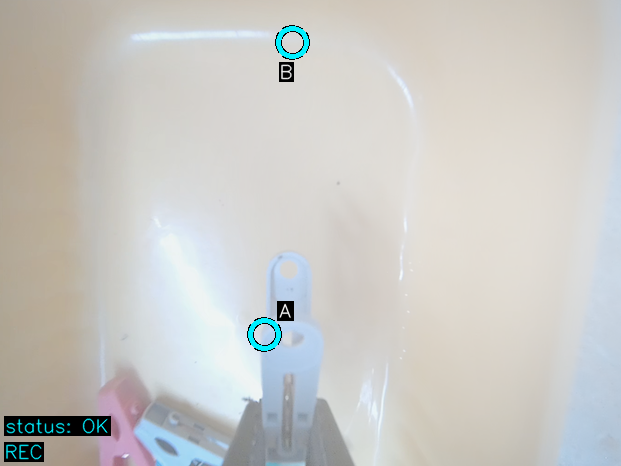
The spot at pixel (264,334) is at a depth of 7 centimeters.
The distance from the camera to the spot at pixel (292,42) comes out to 12 centimeters.
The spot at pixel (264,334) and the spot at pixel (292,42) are 10 centimeters apart.
